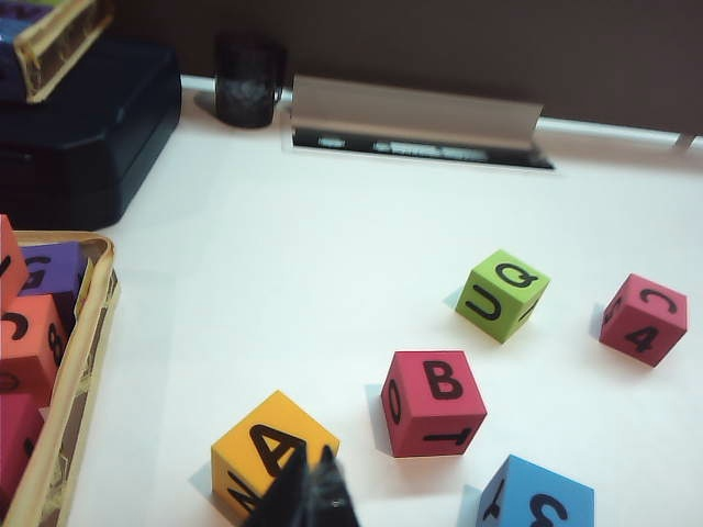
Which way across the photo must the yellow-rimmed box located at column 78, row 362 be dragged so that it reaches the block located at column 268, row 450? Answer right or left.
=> Right
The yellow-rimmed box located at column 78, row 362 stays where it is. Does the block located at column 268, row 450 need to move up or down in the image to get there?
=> Up
